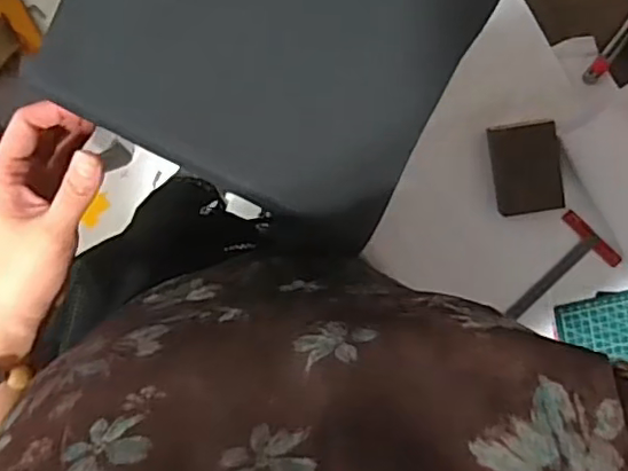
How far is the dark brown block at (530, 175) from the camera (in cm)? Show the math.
Opposite edges: (522, 123), (535, 214)
Physical span ≈ 10.1 cm
Apparent span = √((535 - 522)² + (214 - 123)²) = 92 px
Focal length ≈ 660 px
Depth = focal length × physical span / apparent span = 660 × 10.1 / 92 = 72.5 cm
